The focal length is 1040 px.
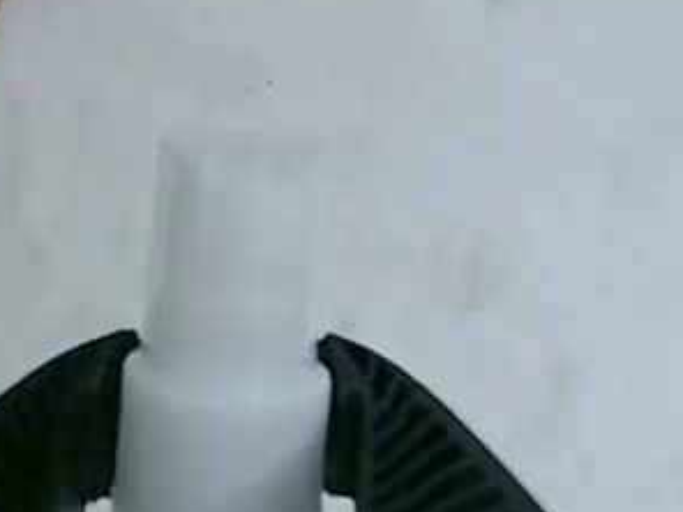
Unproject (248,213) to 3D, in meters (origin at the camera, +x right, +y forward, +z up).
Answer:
(-0.011, 0.120, 0.005)

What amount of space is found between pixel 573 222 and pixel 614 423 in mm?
53

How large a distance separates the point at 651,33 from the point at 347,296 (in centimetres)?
9.2

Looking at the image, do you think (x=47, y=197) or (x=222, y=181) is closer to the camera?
(x=222, y=181)

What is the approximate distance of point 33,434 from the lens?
109 mm

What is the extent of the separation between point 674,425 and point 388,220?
9.0 cm

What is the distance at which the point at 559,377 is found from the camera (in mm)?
262

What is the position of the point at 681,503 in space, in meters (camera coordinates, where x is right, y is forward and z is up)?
(0.085, 0.274, -0.062)

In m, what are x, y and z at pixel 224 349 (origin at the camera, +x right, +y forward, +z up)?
(-0.013, 0.119, -0.011)

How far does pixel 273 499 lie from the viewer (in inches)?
4.71

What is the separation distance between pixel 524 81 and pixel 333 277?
0.063 m

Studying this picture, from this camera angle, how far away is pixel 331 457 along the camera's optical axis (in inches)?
4.97

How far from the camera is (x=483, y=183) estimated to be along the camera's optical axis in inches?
9.76

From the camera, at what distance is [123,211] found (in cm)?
23.9

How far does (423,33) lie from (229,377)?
138 mm

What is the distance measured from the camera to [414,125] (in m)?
0.243

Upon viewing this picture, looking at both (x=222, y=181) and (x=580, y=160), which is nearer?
(x=222, y=181)

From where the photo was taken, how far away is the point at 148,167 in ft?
0.779

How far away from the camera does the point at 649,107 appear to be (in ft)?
0.814

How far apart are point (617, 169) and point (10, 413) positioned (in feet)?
0.577

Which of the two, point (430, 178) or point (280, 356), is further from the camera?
point (430, 178)
